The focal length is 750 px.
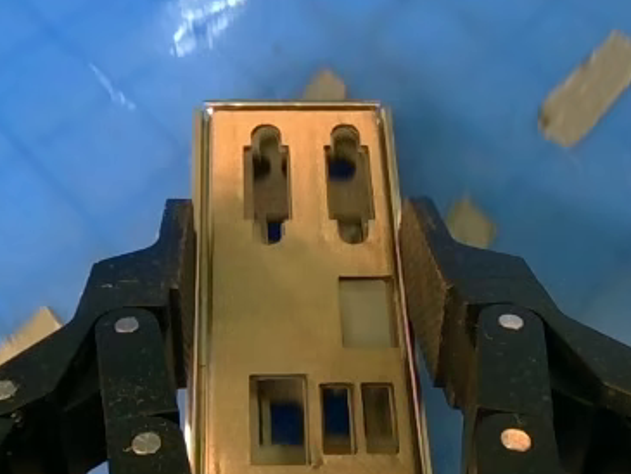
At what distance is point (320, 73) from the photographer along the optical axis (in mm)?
227

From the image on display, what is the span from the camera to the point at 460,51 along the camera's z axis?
23.4 cm

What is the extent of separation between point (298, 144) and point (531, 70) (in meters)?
0.093

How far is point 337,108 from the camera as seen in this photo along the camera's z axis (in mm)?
182

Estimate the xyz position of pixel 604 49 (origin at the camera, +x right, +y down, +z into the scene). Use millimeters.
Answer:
(89, -58, 238)

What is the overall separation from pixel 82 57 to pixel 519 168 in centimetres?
13.3

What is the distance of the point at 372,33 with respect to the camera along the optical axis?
9.27 inches

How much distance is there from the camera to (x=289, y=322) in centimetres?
15.8

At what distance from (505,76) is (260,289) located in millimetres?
114

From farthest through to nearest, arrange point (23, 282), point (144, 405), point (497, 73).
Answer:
point (497, 73) → point (23, 282) → point (144, 405)

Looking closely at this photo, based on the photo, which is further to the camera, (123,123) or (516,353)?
(123,123)

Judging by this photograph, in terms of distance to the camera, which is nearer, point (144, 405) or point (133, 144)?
point (144, 405)

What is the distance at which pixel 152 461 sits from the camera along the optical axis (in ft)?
0.291

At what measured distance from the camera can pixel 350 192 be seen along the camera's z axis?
0.174 m

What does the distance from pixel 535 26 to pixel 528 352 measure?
0.515 ft

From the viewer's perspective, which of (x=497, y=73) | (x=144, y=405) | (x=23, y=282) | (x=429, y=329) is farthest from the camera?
(x=497, y=73)

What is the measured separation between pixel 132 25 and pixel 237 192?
92 millimetres

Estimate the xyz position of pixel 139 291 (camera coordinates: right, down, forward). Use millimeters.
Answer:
(-30, 9, 126)

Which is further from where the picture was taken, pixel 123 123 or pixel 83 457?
pixel 123 123

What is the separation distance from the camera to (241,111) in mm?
181

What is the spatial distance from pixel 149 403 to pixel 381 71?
6.09 inches

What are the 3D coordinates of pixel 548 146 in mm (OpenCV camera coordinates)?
(66, -26, 219)

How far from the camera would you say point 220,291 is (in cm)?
16.1
